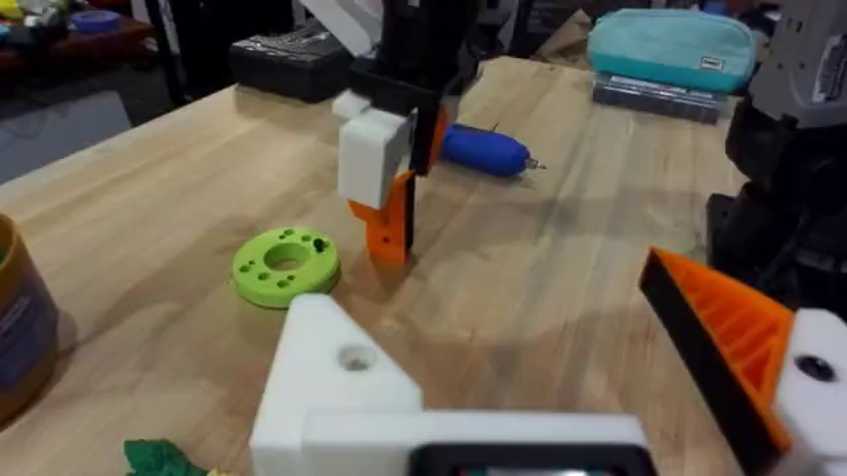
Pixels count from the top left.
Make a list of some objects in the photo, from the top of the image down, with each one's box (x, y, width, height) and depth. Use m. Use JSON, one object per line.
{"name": "teal pencil case", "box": [588, 9, 168, 84], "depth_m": 0.703}
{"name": "blue tape roll", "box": [70, 11, 50, 22], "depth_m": 1.330}
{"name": "black case", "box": [229, 19, 124, 83], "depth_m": 0.696}
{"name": "blue screwdriver", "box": [441, 124, 106, 53], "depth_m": 0.547}
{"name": "green round disc", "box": [232, 227, 108, 81], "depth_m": 0.421}

